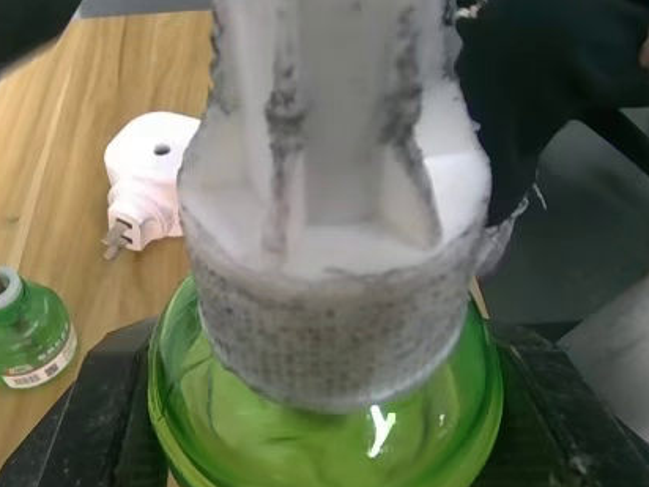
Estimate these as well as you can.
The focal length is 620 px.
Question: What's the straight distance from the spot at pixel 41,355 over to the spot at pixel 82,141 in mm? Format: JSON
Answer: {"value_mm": 169}

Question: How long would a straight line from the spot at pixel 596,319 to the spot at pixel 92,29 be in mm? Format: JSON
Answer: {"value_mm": 409}

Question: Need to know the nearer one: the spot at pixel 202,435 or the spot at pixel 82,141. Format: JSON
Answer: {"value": "spot at pixel 202,435"}

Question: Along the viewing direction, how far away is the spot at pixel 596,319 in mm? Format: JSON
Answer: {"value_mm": 378}

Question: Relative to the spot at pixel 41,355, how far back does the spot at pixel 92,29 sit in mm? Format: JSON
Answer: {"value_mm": 218}

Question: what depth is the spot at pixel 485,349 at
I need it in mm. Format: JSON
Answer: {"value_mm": 74}

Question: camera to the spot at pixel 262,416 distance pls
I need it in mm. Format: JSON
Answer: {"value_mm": 63}

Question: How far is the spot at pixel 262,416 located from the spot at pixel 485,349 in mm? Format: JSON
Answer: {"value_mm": 28}

